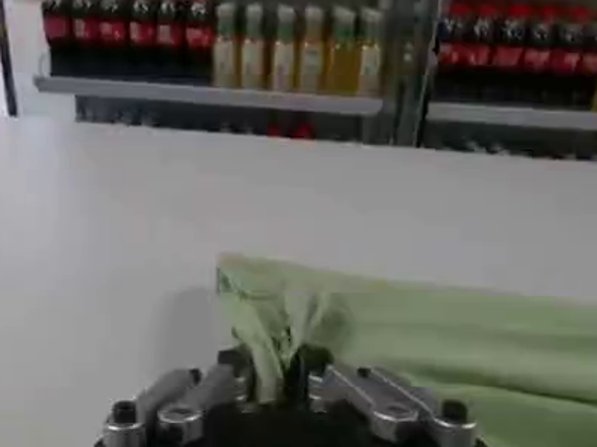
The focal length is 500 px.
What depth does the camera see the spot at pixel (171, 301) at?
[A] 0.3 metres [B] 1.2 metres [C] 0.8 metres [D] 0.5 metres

A

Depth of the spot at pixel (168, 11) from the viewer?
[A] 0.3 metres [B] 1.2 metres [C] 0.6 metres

B

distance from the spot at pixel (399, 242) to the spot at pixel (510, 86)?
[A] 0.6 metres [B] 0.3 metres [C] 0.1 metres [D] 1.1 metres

D

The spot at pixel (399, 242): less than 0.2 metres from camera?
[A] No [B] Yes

A

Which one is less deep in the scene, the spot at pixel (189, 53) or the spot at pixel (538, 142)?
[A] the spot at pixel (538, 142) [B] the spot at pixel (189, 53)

B

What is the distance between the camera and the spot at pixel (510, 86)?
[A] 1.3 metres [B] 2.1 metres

A

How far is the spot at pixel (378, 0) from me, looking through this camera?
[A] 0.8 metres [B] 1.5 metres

B

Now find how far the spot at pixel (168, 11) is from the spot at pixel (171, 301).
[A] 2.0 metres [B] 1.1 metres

B

